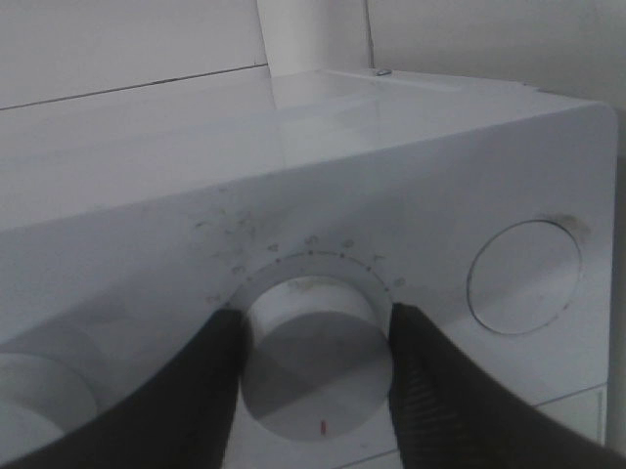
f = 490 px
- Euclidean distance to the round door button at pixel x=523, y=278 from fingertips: 0.07 meters
